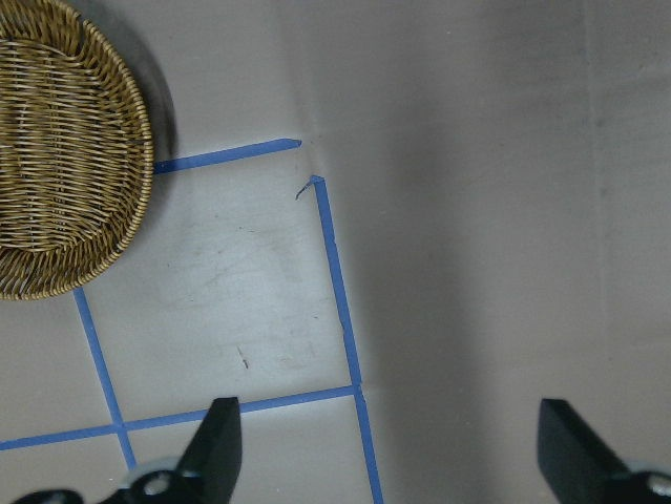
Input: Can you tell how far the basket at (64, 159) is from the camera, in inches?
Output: Around 16.7 inches
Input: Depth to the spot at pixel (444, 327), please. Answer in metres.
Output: Around 0.456 metres
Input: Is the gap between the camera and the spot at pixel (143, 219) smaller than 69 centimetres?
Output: Yes
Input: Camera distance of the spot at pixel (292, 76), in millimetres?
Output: Around 408 millimetres
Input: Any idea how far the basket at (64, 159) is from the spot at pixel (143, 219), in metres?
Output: Around 0.082 metres
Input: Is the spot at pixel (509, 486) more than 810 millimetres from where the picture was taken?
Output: No
